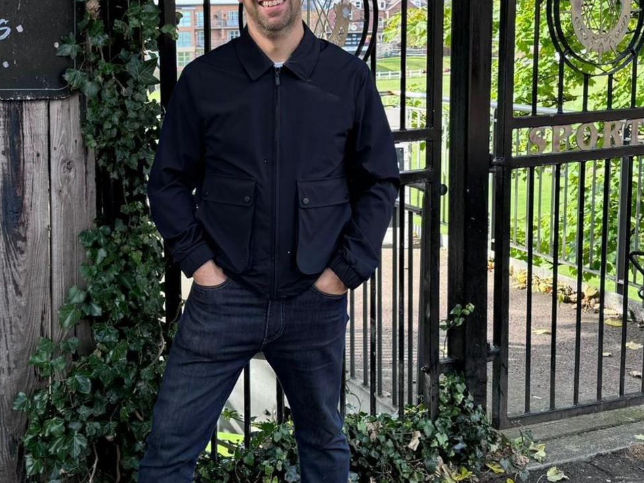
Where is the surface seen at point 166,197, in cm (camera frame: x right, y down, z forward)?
(-47, -13, 319)

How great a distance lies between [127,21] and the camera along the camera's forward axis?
3502mm

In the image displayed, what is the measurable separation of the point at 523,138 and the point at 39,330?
3.46 m

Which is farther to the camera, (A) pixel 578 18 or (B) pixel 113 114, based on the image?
(A) pixel 578 18

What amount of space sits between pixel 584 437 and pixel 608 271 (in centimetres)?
296

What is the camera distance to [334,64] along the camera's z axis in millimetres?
3301

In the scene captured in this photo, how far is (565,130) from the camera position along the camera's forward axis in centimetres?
483

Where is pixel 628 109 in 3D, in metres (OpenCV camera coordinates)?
(1.35, -0.58, 4.89)

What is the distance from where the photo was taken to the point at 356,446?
4.24 metres

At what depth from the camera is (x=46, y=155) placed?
3.54 m

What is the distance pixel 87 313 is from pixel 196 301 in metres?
0.48

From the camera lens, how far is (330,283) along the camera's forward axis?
3240 millimetres

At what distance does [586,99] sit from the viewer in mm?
4941

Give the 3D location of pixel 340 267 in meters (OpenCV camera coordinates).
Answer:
(0.05, 0.08, 3.22)

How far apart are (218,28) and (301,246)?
1091mm

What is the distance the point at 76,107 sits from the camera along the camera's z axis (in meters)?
3.56

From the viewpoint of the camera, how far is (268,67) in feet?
10.5

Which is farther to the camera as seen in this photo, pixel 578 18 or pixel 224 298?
pixel 578 18

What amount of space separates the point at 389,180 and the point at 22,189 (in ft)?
4.00

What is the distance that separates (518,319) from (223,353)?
4281 millimetres

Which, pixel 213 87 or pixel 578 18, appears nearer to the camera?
pixel 213 87
